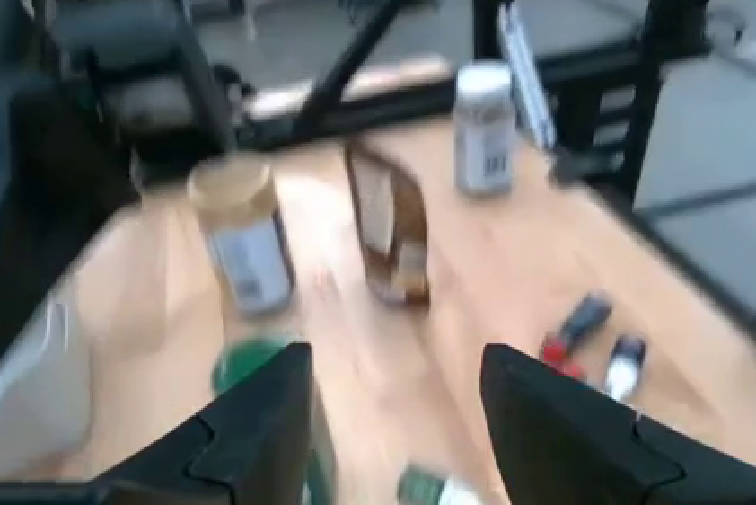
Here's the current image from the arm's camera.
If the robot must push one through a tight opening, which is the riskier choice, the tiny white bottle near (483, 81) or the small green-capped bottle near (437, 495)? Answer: the tiny white bottle
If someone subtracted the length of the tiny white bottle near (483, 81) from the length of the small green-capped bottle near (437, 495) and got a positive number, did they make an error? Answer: yes
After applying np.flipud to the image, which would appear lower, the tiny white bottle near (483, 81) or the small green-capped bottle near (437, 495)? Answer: the tiny white bottle
